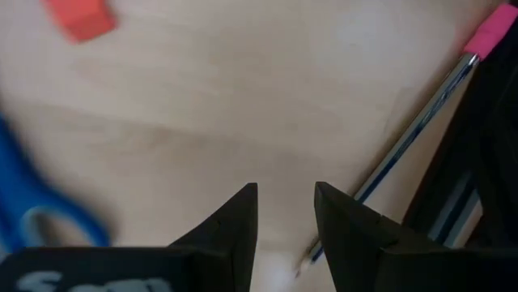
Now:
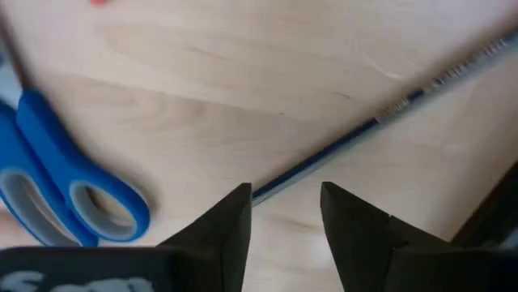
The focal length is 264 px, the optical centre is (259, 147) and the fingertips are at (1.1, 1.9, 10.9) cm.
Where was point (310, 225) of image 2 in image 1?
[264, 245]
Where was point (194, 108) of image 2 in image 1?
[156, 135]
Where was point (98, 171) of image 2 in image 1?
[57, 198]
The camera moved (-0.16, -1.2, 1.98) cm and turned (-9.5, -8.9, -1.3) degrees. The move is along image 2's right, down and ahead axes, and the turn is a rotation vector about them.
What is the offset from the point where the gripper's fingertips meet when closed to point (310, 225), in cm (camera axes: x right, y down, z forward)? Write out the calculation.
Match in image 1: (264, 245)
Lens distortion: small
Corrected for the turn = (264, 245) rotated by (9.5, 8.9, 1.3) degrees = (303, 199)
Disparity in y = 199 - 225 = -26 px
Pixels from centre = 199 - 147 = 52 px
Depth = (focal length * move down - pixels from centre * move ahead) / disparity = (264 * (-1.2) - 52 * 1.98) / (-26) = (-316.8 - 102.96) / (-26) = -419.76 / (-26) = 16.1 cm
Right of the camera = (x - centre x) * depth / focal length = (310 - 259) * 16.1 / 264 = 3.1 cm
Down from the camera = (y - centre y) * depth / focal length = (225 - 147) * 16.1 / 264 = 4.8 cm
From the fingertips = (right, down, depth) - fingertips = (3.1, 4.8, 16.1) - (1.1, 1.9, 10.9) = (2.0, 2.9, 5.2) cm
Between the fingers? no
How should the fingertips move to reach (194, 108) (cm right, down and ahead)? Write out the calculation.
Match in image 1: (156, 135)
Lens distortion: small
Corrected for the turn = (156, 135) rotated by (9.5, 8.9, 1.3) degrees = (200, 90)
Disparity in y = 90 - 108 = -18 px
Pixels from centre = 90 - 147 = -57 px
Depth = (focal length * move down - pixels from centre * move ahead) / disparity = (264 * (-1.2) - (-57) * 1.98) / (-18) = (-316.8 - (-112.86)) / (-18) = -203.94 / (-18) = 11.3 cm
Right of the camera = (x - centre x) * depth / focal length = (194 - 259) * 11.3 / 264 = -2.8 cm
Down from the camera = (y - centre y) * depth / focal length = (108 - 147) * 11.3 / 264 = -1.7 cm
From the fingertips = (right, down, depth) - fingertips = (-2.8, -1.7, 11.3) - (1.1, 1.9, 10.9) = (-3.9, -3.6, 0.4) cm
Between the fingers? no
